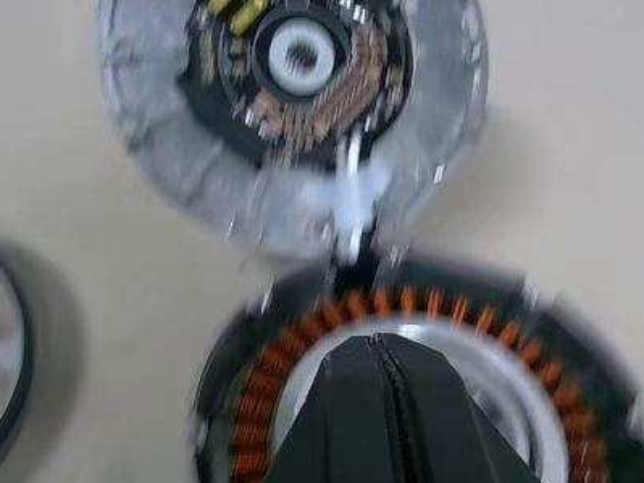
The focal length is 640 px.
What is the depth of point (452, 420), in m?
0.071
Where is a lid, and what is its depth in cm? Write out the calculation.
Position in the image: (294, 41)
Edge pixels: (104, 77), (486, 77)
Apparent span = 486 - 104 = 382 px
Physical span: about 9.2 cm
Distance from the camera = focal length * physical span / apparent span = 640 * 9.2 / 382 = 15.4 cm
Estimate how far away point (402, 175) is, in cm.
15.4
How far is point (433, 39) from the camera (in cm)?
15.6
